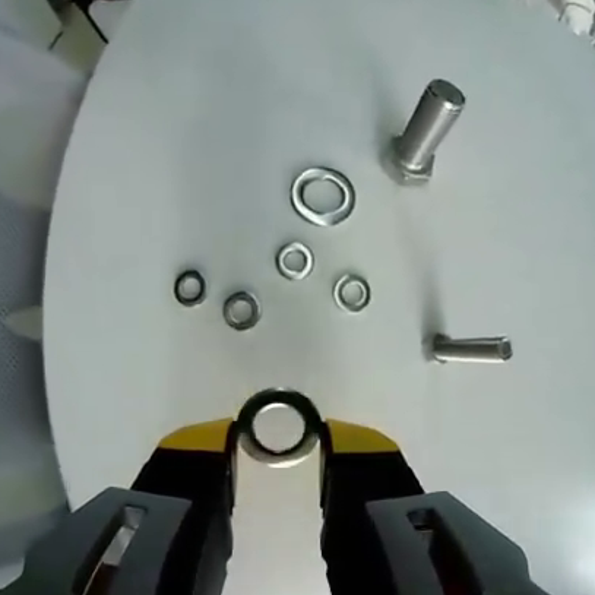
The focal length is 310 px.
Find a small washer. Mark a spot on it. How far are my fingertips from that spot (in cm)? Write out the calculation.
Where the fingertips would meet: at (275, 430), depth ~ 12.5 cm
Small washer: at (348, 281), depth ~ 15.4 cm
Forward = object depth - fingertip depth = 15.4 - 12.5 = 2.9 cm
Right of the fingertips ~ 3.8 cm
Down from the fingertips ~ -6.5 cm
Straight-line distance = sqrt(forward**2 + right**2 + down**2) = sqrt(2.9**2 + 3.8**2 + (-6.5)**2) = 8.1 cm
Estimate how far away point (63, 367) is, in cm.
15.7
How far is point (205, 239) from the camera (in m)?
0.164
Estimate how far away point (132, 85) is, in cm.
19.2
